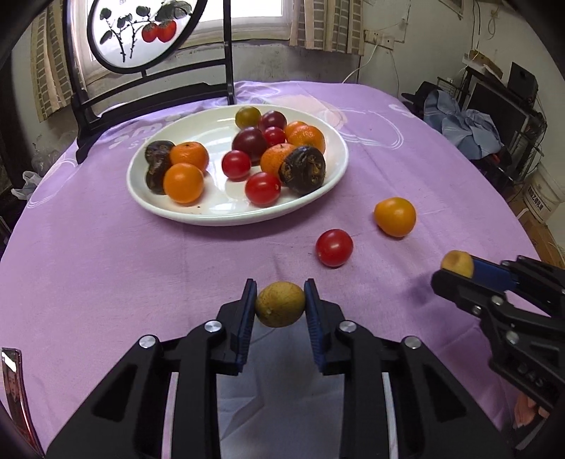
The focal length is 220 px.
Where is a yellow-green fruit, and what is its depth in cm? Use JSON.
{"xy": [280, 304], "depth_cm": 10.6}
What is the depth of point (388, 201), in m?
0.182
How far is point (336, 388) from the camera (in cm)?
11.2
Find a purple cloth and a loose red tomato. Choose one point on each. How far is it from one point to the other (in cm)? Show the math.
Purple cloth: at (105, 265), depth ≈ 15.9 cm
Loose red tomato: at (334, 246), depth ≈ 16.0 cm
Difference across the image ≈ 21.0 cm
Depth difference = 16.0 − 15.9 = 0.1 cm
Distance = √(difference across the image² + depth difference²) = √(21.0² + 0.1²) = 21.0 cm
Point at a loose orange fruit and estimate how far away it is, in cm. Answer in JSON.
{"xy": [395, 216], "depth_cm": 17.4}
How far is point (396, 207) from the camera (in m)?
0.175
